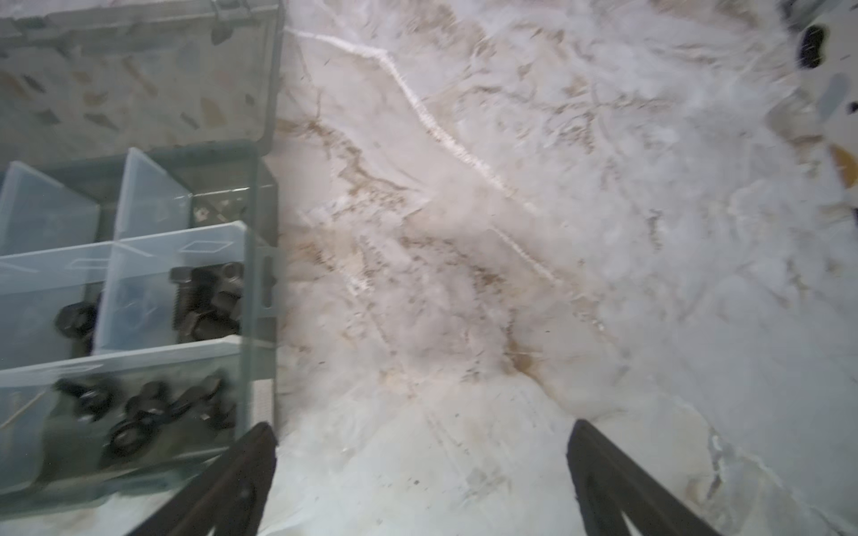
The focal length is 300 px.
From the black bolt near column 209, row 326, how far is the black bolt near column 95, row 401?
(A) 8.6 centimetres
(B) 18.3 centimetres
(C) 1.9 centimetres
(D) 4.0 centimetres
(A)

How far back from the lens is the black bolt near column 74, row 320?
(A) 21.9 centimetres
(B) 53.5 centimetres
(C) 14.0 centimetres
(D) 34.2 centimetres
(A)

